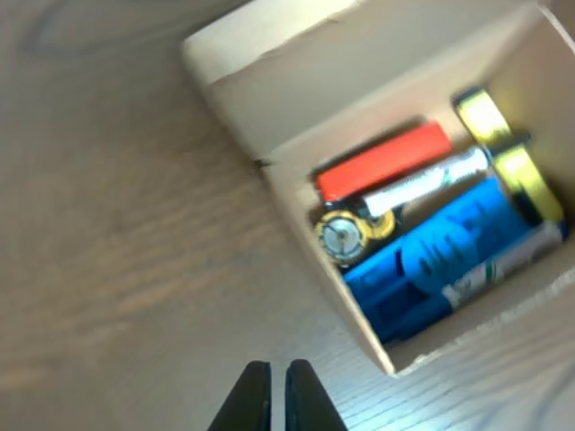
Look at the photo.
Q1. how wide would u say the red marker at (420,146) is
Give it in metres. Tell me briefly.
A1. 0.025 metres wide.

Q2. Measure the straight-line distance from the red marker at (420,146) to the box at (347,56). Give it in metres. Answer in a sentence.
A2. It's about 0.082 metres.

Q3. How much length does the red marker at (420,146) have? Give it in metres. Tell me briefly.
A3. Estimated 0.102 metres.

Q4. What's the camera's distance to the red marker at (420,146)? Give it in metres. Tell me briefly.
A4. About 0.323 metres.

